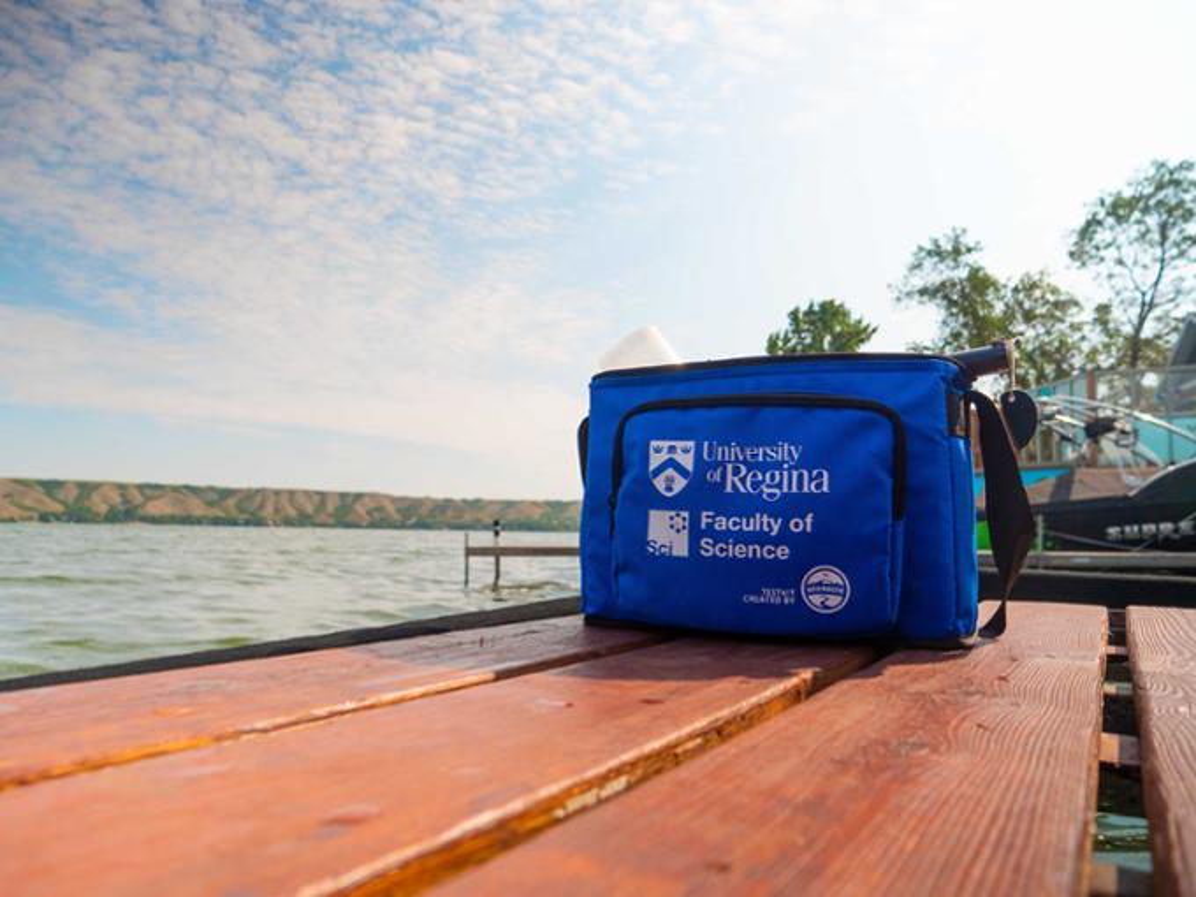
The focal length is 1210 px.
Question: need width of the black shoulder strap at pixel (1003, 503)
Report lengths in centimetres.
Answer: 3.3 cm

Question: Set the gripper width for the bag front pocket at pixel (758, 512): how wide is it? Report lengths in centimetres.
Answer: 19.9 cm

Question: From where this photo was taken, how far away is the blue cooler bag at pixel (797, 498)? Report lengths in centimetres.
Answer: 82.9 cm

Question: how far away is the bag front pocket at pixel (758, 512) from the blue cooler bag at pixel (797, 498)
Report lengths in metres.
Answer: 0.028 m

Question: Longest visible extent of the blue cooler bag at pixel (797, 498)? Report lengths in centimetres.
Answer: 30.5 cm

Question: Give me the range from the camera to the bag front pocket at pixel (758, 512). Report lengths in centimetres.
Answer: 83.5 cm

